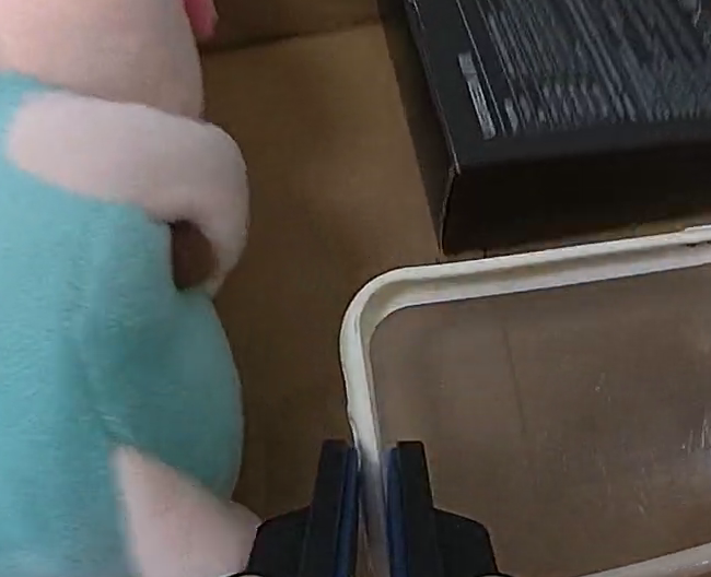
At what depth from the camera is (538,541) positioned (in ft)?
0.495

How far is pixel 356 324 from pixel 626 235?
9.2 cm

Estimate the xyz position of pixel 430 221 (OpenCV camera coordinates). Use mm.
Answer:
(21, -19, 190)

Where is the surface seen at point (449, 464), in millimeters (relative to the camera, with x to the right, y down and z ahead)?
(23, 44, 161)

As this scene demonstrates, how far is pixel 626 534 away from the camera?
14.8 centimetres

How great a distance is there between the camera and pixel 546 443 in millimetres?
161

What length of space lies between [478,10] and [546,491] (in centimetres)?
12.5

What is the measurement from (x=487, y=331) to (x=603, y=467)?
47 millimetres

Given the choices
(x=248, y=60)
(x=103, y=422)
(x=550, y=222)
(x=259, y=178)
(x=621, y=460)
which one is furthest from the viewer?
(x=248, y=60)

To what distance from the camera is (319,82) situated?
0.214m

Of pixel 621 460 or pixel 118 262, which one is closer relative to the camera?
pixel 118 262

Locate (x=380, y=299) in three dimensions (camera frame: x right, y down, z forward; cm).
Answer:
(0.5, 0.3, 15.1)

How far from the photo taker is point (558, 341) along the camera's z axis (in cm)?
17.2

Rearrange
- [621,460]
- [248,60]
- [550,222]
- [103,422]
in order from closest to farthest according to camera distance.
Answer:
[103,422] < [621,460] < [550,222] < [248,60]

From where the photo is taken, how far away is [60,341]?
0.092m

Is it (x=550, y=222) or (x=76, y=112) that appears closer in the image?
(x=76, y=112)

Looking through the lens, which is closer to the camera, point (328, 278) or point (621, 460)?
point (621, 460)

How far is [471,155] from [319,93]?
7.8 centimetres

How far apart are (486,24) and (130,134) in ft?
0.337

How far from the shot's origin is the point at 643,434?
0.520 ft

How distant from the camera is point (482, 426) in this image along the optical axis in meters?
0.165

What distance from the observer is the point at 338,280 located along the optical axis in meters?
0.184

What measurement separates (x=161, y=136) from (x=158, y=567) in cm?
7.2
